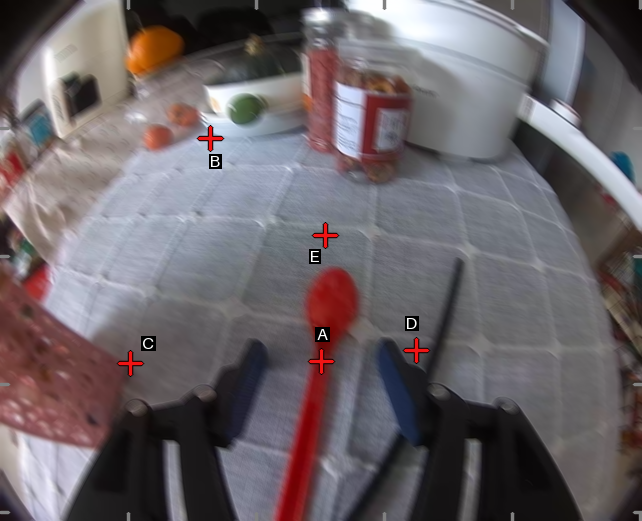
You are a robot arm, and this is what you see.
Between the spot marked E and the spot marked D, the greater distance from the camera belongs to the spot marked E.
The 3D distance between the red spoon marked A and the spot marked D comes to 5.0 cm.
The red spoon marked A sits 11.7 cm from the camera.
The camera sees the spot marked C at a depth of 11.5 cm.
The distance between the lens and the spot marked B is 25.3 cm.
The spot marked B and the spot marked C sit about 27.3 cm from each other.
